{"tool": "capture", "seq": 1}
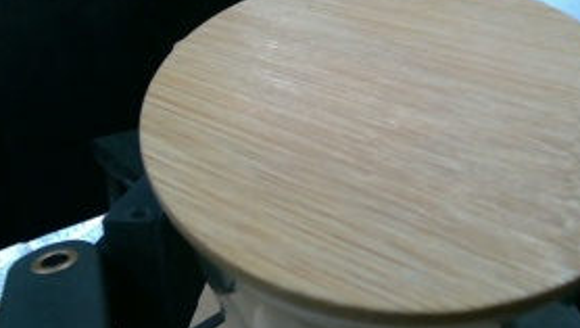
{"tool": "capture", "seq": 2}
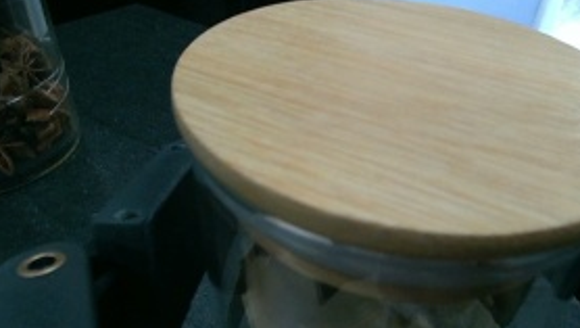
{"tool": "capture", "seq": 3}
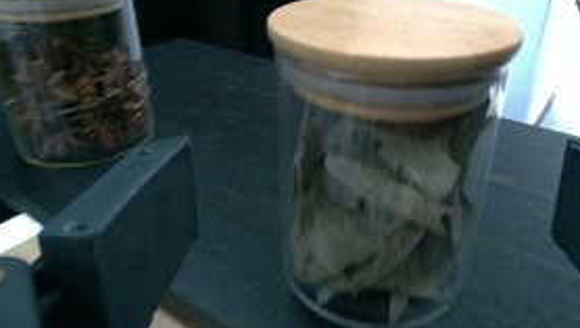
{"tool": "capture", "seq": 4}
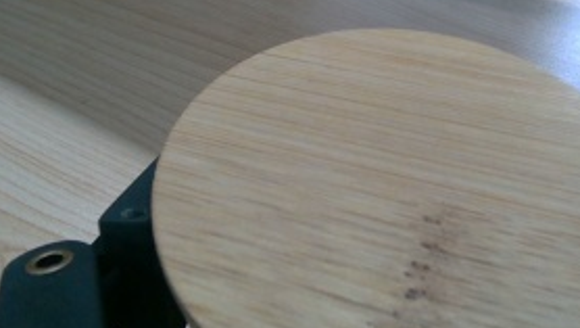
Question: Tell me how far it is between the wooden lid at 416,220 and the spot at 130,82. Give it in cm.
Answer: 18.2

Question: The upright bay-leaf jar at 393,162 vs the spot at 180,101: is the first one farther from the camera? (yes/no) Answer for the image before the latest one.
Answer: no

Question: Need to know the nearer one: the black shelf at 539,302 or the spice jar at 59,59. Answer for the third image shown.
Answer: black shelf

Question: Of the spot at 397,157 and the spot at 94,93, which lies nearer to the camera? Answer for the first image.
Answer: spot at 397,157

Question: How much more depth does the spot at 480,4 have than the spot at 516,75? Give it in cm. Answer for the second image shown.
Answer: 145.7

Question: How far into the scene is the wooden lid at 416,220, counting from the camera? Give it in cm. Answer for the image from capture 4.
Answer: 6.2

